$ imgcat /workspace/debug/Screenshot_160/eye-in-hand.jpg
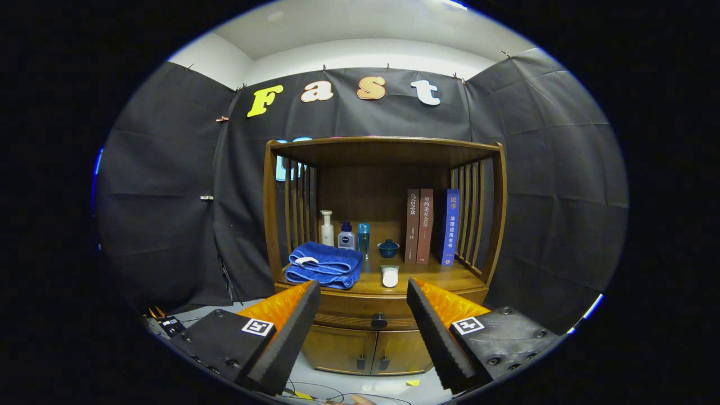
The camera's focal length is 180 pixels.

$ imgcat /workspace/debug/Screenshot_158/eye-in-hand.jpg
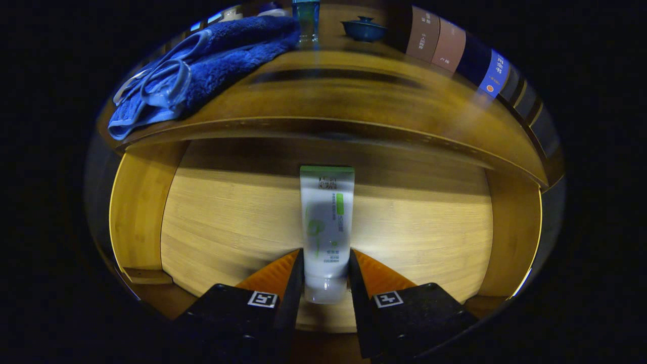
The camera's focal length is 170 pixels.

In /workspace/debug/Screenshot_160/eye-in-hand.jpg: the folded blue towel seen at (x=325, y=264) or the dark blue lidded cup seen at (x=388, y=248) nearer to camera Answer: the folded blue towel
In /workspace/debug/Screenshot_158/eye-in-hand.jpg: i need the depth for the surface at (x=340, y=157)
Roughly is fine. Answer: 187 millimetres
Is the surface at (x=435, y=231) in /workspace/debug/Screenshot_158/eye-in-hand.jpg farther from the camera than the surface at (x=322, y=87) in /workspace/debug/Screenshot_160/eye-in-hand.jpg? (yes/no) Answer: no
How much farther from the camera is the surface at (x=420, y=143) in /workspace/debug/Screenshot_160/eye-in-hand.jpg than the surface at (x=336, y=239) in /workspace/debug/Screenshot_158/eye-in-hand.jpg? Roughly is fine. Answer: 231 millimetres
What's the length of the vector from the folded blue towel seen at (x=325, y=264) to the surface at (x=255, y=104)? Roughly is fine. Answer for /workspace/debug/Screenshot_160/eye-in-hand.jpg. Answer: 1421 millimetres
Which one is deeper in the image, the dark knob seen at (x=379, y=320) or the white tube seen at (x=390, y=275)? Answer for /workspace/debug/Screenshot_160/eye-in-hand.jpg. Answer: the white tube
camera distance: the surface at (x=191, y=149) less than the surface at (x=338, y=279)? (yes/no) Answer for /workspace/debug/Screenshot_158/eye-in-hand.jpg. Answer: no
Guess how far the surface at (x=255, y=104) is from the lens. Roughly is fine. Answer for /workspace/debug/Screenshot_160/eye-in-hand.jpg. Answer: 990 millimetres
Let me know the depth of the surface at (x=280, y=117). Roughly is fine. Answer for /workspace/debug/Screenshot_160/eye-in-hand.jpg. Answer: 1032 millimetres
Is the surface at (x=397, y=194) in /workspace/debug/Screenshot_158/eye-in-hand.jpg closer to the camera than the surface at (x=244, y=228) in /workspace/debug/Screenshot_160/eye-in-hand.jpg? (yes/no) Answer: yes
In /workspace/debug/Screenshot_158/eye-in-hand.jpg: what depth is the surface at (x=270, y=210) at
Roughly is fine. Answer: 168 millimetres
